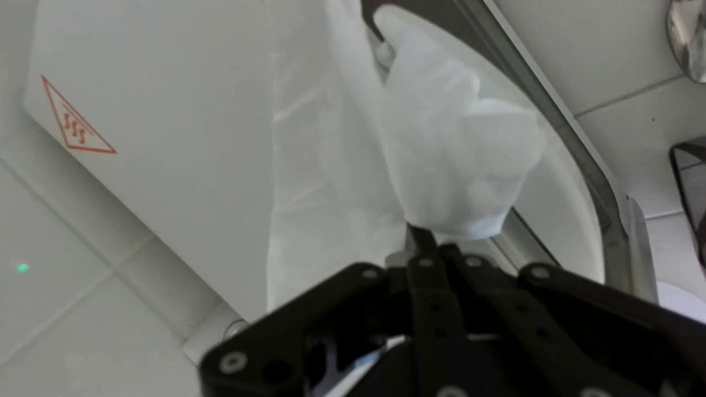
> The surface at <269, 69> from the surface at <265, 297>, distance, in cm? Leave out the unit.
17.3
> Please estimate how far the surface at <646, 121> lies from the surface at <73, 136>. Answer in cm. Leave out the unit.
39.3
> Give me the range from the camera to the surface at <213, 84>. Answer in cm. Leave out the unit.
18.5
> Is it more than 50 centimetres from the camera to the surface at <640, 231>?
No.
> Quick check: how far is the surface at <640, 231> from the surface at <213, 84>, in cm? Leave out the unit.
28.7
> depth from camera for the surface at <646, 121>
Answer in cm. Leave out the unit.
29.5
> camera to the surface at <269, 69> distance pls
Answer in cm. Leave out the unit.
16.6
